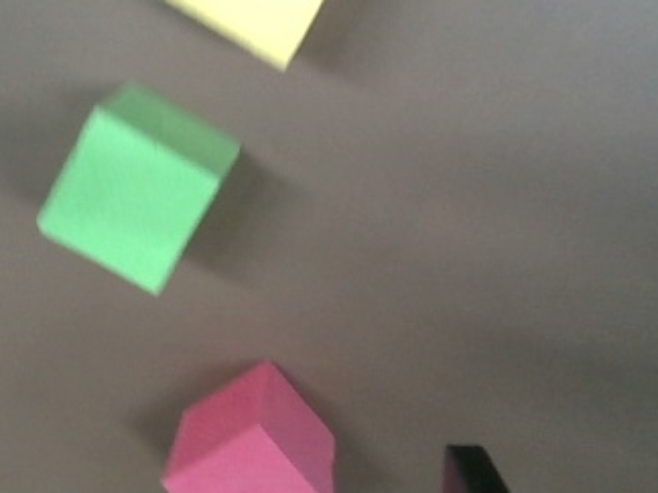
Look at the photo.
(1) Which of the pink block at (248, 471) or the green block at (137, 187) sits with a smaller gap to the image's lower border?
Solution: The pink block.
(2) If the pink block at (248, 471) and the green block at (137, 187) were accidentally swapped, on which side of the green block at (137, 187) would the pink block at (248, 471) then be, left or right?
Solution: Left.
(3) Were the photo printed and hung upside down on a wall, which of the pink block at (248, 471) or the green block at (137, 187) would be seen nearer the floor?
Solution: The green block.
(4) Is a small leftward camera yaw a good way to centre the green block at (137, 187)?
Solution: Yes.
